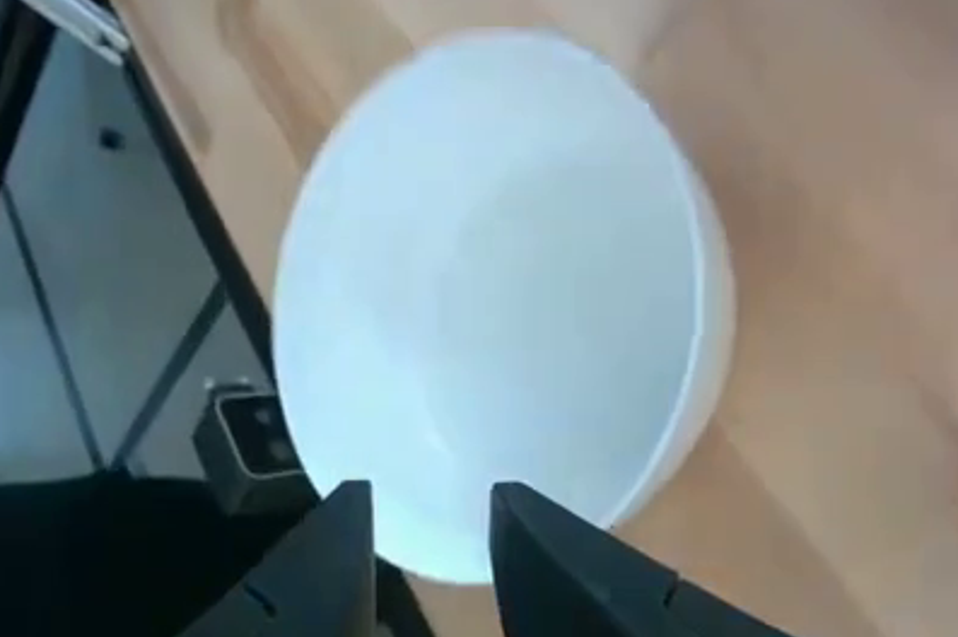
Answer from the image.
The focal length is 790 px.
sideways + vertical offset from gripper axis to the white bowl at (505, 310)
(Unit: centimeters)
Shift 3.6 cm to the right and 2.0 cm down.
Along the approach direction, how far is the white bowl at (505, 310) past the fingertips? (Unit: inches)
Approximately 7.1 in.
